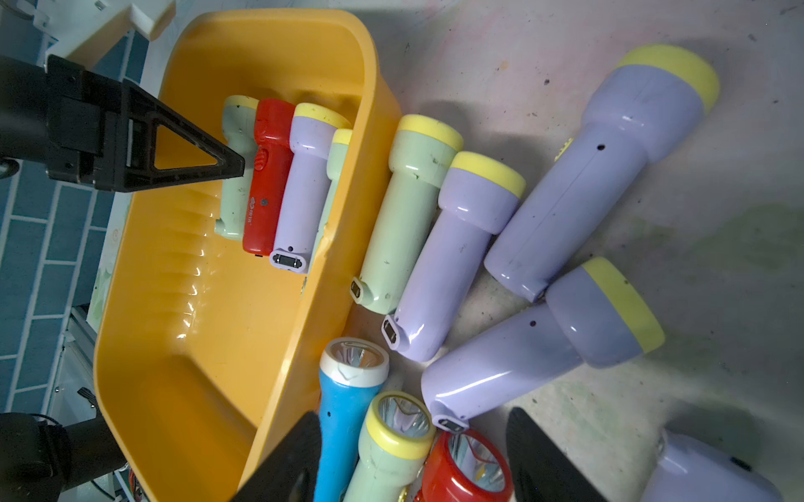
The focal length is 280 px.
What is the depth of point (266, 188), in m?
0.232
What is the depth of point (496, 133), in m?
0.197
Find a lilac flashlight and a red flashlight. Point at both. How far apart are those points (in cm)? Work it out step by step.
Lilac flashlight: pixel (484, 187), depth ≈ 15.4 cm
Red flashlight: pixel (274, 110), depth ≈ 22.4 cm
Gap in the image plane ≈ 16.4 cm
Depth gap = 22.4 - 15.4 = 7.0 cm
Straight-line distance = sqrt(gap in the image plane^2 + depth gap^2) = sqrt(16.4^2 + 7.0^2) = 17.8 cm
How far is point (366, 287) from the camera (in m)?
0.187
